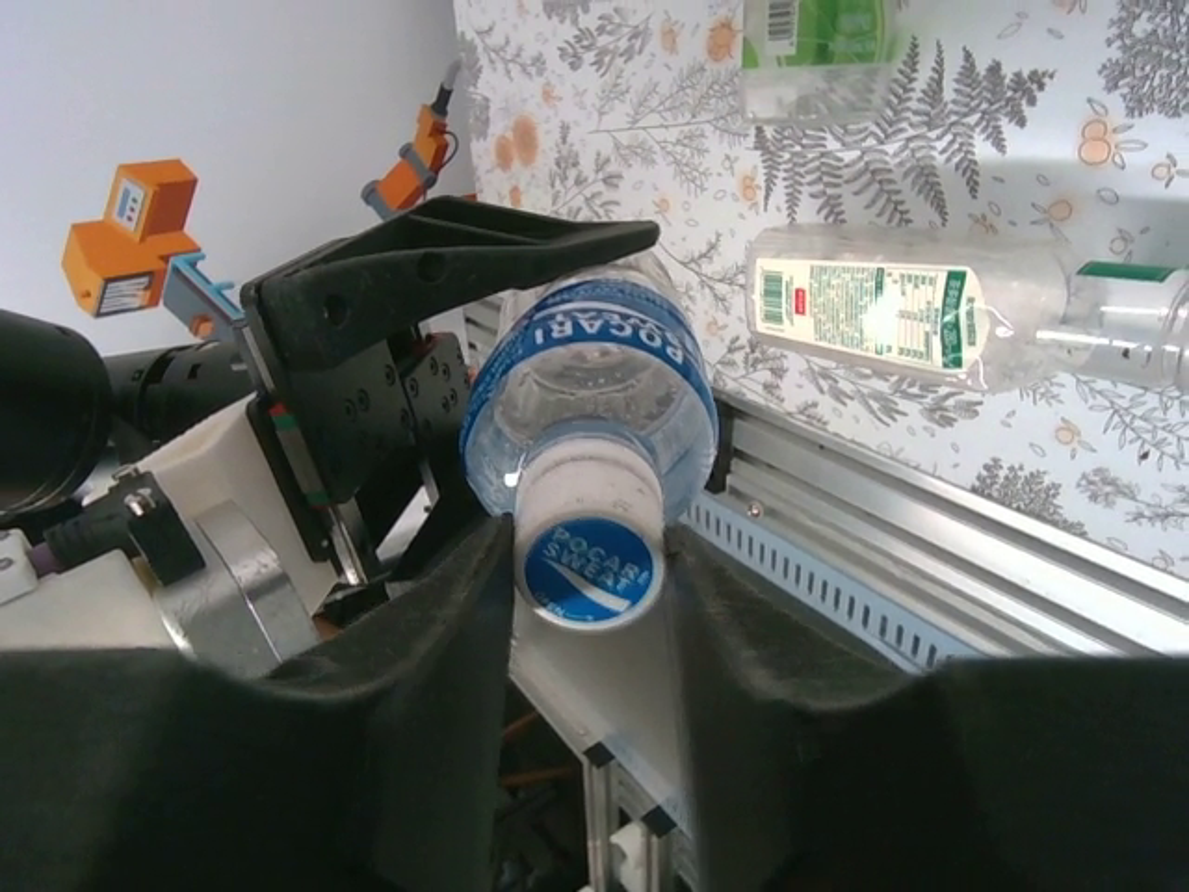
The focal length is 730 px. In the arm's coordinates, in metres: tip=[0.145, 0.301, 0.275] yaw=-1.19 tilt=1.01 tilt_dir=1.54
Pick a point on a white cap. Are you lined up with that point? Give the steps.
White cap: pixel (589, 552)
Where the gripper would land, going straight down: (1100, 326)
Offset right in the picture ~ 0.011 m (measured parallel to the ground, though from here the point appears left of the landing spot)
Offset up in the picture ~ 0.006 m (measured parallel to the ground, though from here the point appears below the landing spot)
Picture right, in the arm's axes = (cos(yaw), sin(yaw)) = (cos(-1.19), sin(-1.19)) = (0.372, -0.928)
Picture up, in the arm's axes = (-sin(yaw), cos(yaw)) = (0.928, 0.372)
Move = offset right * picture right + offset up * picture up = 0.011 * (0.372, -0.928) + 0.006 * (0.928, 0.372) = (0.010, -0.008) m
Goal = tip + move = (0.145, 0.301) + (0.010, -0.008) = (0.155, 0.293) m
Length of the move = sqrt(0.010**2 + (-0.008)**2) = 0.013 m
Lined up (within 0.02 m)? 0.013 < 0.02, so yes
